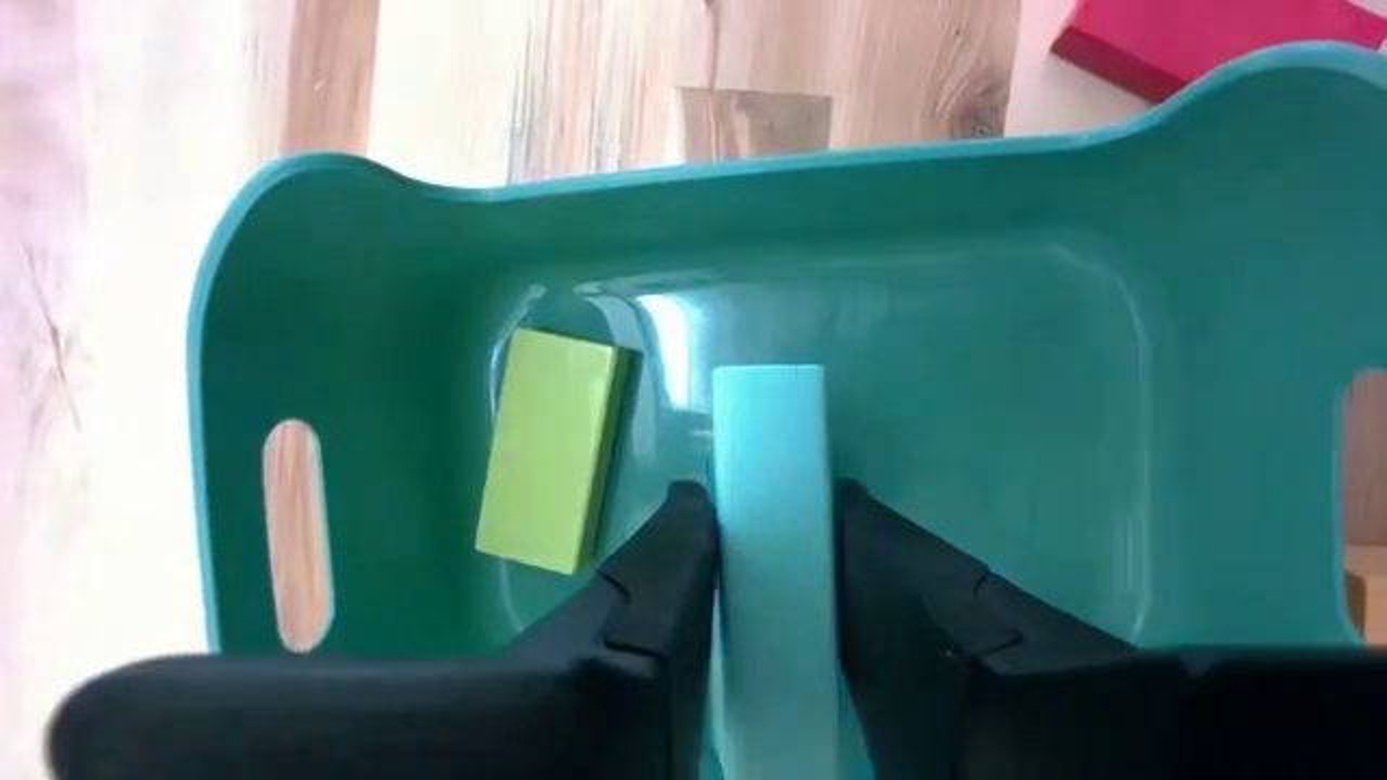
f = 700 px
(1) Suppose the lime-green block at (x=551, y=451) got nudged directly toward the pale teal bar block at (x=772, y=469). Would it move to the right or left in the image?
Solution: Right
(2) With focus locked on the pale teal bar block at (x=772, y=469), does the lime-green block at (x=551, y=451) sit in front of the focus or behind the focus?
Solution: Behind the focus
